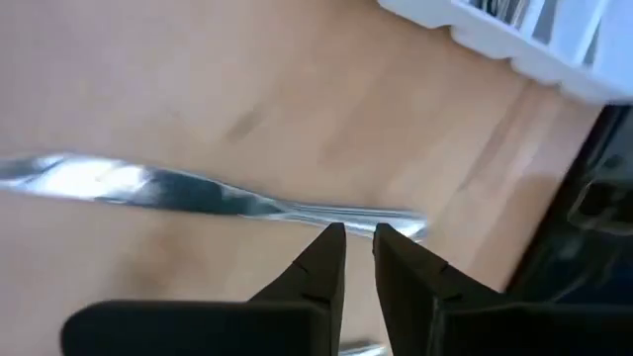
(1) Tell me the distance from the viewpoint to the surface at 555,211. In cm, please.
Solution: 27
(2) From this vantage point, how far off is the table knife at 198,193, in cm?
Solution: 16
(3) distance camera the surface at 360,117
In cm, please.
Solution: 19
